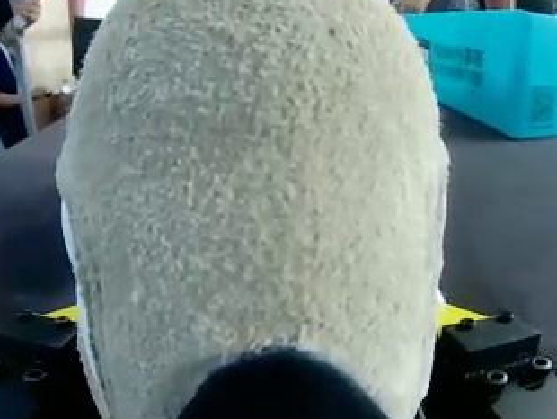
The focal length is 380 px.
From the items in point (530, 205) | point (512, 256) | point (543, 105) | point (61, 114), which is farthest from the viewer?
point (61, 114)

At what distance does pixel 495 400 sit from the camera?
0.191 ft

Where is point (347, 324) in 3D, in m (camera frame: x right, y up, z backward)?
(0.009, -0.016, -0.050)

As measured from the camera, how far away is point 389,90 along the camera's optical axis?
50 mm

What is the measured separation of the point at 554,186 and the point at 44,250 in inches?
14.81

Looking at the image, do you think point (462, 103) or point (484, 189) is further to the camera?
point (462, 103)

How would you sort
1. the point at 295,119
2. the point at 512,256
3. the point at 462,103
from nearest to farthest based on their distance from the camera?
the point at 295,119 → the point at 512,256 → the point at 462,103

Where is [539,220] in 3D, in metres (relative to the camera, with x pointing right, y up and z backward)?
(0.173, -0.013, -0.208)

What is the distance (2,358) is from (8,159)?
44.8cm

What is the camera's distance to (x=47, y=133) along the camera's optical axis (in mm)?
503

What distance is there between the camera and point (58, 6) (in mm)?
3149

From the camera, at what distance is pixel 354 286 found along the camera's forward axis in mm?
50

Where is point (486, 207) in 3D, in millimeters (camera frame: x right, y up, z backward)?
(141, -3, -231)

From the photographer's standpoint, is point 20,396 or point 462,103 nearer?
point 20,396

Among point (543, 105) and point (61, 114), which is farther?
point (61, 114)

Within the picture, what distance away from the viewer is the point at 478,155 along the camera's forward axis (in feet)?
1.048

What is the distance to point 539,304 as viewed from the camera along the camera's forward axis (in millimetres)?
143

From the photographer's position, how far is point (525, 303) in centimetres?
14.6

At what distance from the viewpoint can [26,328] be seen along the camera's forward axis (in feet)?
0.230

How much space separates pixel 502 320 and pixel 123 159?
90 mm

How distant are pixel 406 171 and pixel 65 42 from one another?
4460mm

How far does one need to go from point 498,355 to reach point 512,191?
0.226 meters

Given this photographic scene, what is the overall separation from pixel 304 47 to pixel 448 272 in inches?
6.47
